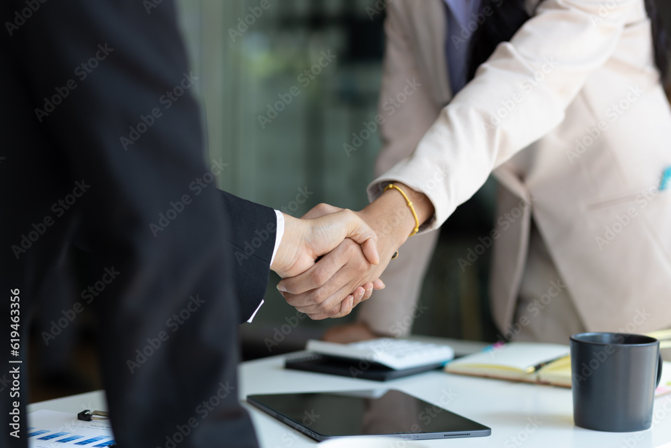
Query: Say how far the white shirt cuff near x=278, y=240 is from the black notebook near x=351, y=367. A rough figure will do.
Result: roughly 10 in
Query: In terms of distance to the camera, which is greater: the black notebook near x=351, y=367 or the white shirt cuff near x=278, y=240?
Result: the black notebook
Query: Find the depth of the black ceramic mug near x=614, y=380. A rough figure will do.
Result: roughly 37 in
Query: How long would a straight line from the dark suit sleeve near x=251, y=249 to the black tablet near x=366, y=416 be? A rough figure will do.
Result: roughly 8 in
